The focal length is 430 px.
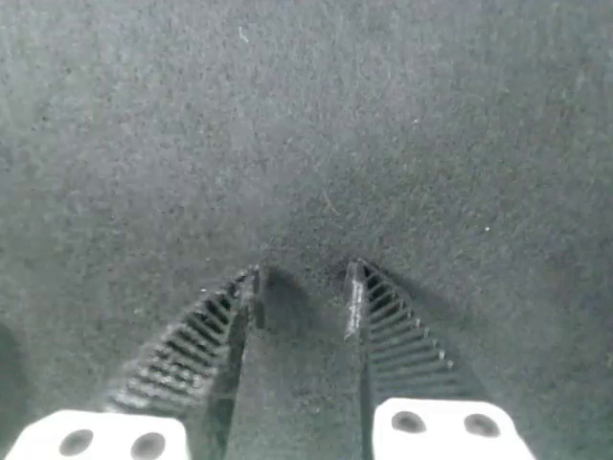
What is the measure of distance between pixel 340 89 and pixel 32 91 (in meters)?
0.085

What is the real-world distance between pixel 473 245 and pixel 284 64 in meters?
0.067

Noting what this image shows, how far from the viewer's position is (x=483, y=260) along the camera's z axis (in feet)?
0.375

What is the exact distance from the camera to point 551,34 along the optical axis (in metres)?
0.103

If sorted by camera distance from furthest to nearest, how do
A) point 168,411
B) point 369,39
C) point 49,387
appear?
point 49,387, point 369,39, point 168,411

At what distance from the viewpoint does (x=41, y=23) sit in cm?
11.7

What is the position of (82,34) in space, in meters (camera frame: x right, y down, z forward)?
(-0.058, -0.050, 0.116)

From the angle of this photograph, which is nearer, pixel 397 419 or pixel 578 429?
pixel 397 419

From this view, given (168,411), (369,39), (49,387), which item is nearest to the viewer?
(168,411)

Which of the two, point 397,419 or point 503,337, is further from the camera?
point 503,337

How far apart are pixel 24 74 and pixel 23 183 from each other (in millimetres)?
30

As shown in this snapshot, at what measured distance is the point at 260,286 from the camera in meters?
0.115

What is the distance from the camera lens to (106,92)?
0.118 meters

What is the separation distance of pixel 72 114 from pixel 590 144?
134mm

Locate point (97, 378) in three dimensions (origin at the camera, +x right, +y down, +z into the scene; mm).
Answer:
(-62, 47, 132)

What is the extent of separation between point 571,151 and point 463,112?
28mm

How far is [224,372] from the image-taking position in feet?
0.292

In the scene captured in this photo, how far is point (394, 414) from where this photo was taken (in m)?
0.092

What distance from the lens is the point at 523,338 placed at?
117 mm

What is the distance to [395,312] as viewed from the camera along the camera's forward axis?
0.118m

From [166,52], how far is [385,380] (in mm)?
100

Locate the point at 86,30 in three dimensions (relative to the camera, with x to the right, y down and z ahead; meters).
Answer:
(-0.057, -0.051, 0.116)
